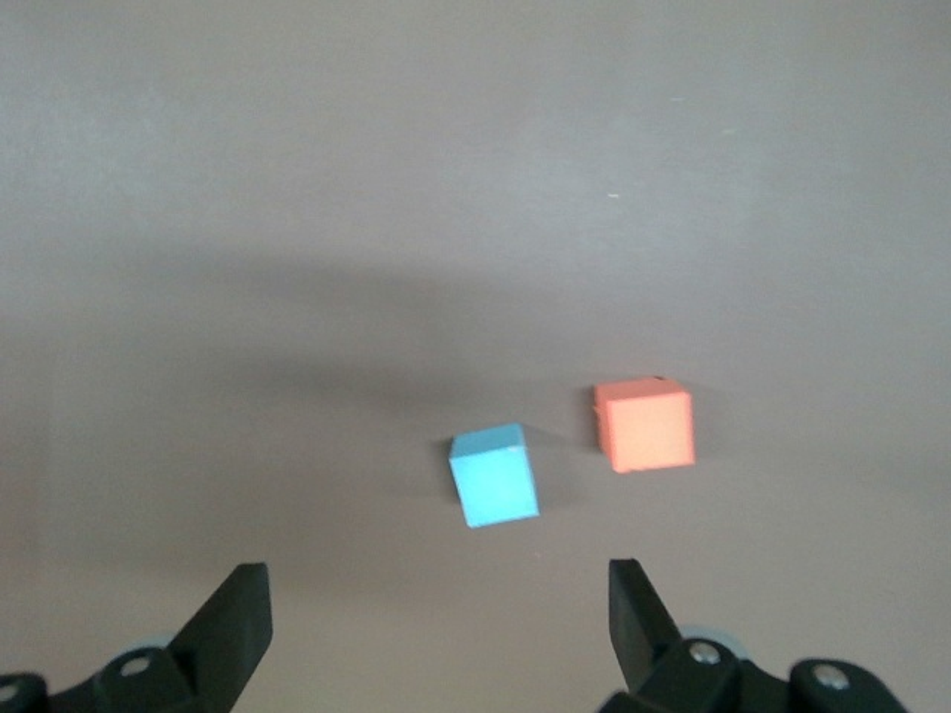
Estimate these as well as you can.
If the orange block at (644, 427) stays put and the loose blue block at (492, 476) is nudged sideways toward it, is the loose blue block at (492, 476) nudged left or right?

Right

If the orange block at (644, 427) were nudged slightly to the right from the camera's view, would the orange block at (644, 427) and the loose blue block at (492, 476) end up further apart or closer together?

Further apart

